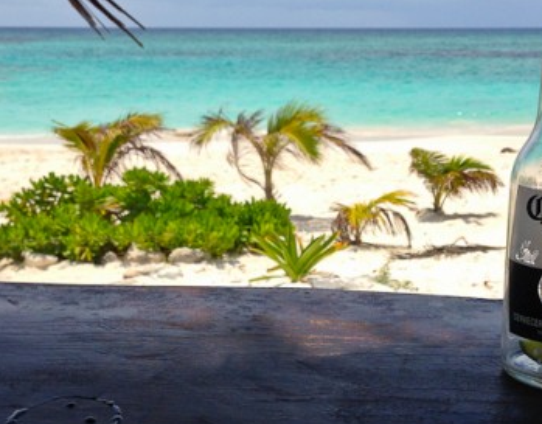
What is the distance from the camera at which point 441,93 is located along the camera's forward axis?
23.9 m

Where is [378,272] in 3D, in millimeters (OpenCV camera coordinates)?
(544, 308, 4638)

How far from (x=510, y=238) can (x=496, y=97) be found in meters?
23.1

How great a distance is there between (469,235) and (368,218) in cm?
93

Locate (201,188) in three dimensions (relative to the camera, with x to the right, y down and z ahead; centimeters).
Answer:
(-44, -15, 565)

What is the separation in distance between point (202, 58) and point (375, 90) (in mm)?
12012

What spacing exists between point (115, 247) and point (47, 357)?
398 cm

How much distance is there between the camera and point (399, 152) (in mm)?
11108

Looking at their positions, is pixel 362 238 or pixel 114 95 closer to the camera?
pixel 362 238

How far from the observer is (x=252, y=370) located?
949mm

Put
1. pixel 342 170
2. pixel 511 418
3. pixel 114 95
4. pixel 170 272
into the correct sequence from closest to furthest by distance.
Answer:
pixel 511 418 → pixel 170 272 → pixel 342 170 → pixel 114 95

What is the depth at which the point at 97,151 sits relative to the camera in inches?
227

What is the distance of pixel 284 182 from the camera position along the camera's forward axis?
8331 millimetres

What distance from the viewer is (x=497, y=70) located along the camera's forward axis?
105 feet

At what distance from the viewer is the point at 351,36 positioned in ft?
183

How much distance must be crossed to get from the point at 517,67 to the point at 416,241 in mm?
29212

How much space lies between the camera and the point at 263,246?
14.6ft

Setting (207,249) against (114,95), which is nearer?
(207,249)

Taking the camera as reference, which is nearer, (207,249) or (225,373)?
(225,373)

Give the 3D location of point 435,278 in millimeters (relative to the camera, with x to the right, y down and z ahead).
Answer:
(816, 332, 4535)

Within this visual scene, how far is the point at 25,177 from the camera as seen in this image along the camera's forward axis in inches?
352

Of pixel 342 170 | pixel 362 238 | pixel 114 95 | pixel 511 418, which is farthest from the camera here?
pixel 114 95

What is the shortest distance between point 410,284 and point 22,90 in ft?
70.1
